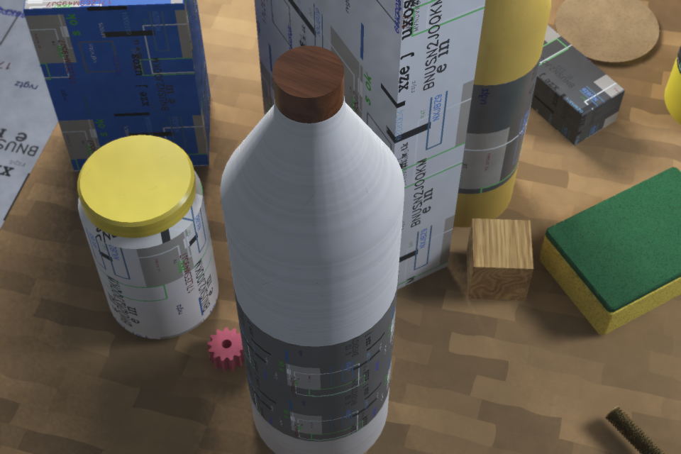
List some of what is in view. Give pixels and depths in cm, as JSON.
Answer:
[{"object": "box", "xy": [123, 72], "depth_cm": 74.0}, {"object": "block", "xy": [499, 259], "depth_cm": 73.1}]

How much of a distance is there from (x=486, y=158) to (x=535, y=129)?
0.133 metres

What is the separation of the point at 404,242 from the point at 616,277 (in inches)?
5.64

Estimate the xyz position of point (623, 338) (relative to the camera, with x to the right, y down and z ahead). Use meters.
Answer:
(0.192, 0.075, 0.741)

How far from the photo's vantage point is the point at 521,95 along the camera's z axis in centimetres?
69.3

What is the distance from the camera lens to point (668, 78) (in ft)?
2.887

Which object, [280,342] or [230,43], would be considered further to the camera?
[230,43]

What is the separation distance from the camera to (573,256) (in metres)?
0.736

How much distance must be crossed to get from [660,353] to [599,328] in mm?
44

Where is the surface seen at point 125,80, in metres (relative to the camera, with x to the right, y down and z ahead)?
(-0.146, -0.100, 0.747)

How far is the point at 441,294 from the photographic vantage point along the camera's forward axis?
2.499ft

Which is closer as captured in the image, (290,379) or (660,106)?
(290,379)

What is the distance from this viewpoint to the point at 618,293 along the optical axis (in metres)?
0.719

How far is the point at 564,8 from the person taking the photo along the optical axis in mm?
921

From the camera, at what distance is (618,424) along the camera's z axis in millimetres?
690

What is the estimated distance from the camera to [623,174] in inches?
32.39

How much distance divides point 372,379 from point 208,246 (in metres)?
0.152

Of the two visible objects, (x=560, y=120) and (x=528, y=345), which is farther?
(x=560, y=120)
